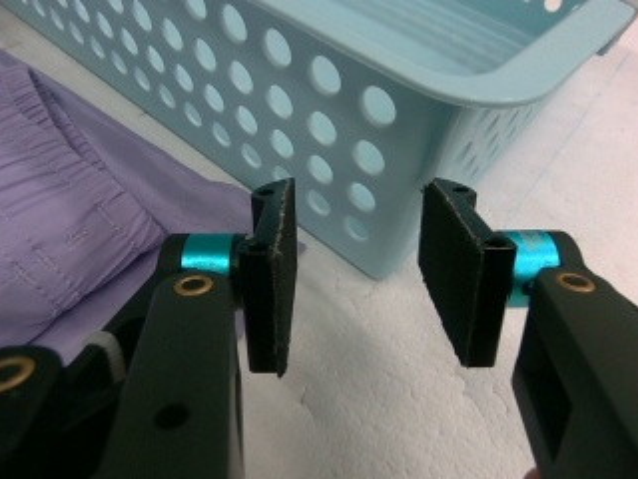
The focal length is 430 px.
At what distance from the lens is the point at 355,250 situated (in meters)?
0.142

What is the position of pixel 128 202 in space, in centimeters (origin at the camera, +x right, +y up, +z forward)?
(-5.8, 1.1, 13.2)

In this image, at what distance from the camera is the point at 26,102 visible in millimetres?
158

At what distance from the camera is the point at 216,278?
77 millimetres

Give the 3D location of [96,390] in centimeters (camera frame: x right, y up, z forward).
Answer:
(-3.4, -2.3, 6.6)

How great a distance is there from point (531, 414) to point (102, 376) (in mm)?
71

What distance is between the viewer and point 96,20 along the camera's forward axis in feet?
0.534

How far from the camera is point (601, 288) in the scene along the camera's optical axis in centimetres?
7.0

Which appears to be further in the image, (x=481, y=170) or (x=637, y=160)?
(x=637, y=160)

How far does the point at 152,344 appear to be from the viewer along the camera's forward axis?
62mm

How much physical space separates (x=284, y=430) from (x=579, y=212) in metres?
0.143

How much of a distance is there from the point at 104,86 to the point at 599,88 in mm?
247

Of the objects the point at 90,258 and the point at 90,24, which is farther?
the point at 90,24

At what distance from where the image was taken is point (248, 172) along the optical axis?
158 mm

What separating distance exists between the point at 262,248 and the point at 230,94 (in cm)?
7.0

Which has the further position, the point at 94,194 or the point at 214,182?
the point at 214,182

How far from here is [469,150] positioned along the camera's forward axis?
106mm

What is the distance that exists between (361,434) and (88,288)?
0.290 feet

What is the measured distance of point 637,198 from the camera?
0.595 ft

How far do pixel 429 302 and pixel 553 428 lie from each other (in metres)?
0.079

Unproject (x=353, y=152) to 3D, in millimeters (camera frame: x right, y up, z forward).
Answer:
(9, 22, 110)

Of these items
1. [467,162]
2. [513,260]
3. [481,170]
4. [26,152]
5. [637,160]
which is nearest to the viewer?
[513,260]

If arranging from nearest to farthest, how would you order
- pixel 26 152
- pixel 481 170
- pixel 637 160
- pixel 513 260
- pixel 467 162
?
pixel 513 260 < pixel 467 162 < pixel 26 152 < pixel 481 170 < pixel 637 160
